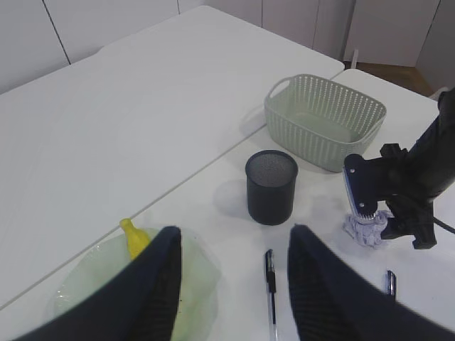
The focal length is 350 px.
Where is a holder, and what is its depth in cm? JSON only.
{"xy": [270, 187], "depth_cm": 52.3}
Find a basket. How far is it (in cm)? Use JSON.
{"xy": [326, 121], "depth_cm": 75.7}
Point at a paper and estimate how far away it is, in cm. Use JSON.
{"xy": [362, 226], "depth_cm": 54.6}
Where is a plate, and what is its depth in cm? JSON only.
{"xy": [96, 272], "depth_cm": 52.0}
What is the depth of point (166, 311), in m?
0.099
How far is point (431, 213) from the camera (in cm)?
44.8
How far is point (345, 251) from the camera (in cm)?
55.6
